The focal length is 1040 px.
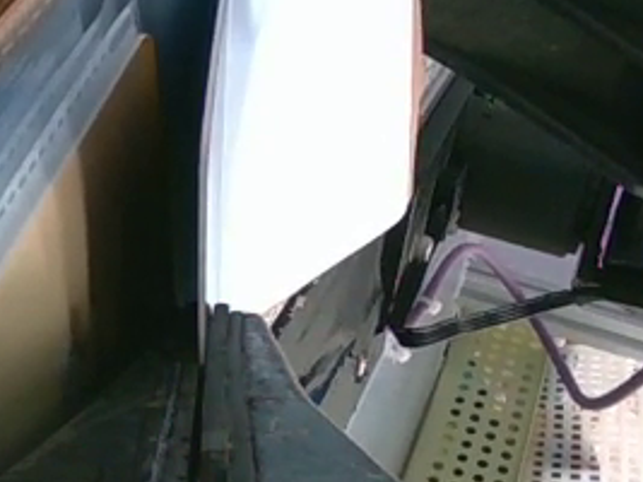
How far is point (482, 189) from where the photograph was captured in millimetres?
457

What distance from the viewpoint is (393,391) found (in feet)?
1.948

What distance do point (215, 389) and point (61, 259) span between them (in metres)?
0.022

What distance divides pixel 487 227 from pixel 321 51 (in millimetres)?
306

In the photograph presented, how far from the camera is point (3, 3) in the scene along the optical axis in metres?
0.108

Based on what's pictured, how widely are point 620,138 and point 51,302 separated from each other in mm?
161

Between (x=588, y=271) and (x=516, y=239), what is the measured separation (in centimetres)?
3.5

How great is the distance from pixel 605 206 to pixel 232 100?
1.071 feet

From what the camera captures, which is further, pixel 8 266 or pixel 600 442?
pixel 600 442

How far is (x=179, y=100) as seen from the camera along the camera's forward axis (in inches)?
5.17

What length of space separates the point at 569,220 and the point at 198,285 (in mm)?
336

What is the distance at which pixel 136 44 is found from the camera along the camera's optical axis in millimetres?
118

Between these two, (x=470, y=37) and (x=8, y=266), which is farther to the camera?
(x=470, y=37)

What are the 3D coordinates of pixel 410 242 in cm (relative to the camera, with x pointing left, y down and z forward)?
(-3.3, 0.0, 40.5)

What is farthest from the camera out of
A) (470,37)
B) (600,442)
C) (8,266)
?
(600,442)

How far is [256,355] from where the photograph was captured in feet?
0.394

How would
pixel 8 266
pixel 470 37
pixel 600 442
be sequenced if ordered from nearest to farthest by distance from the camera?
pixel 8 266
pixel 470 37
pixel 600 442

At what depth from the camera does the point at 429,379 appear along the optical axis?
0.838 metres

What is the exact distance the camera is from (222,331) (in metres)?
0.128

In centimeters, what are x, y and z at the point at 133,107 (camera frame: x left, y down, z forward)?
(2.2, -1.6, 12.1)

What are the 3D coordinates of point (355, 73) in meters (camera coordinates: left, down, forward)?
(-0.005, -0.030, 0.184)

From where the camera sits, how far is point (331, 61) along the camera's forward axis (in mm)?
176
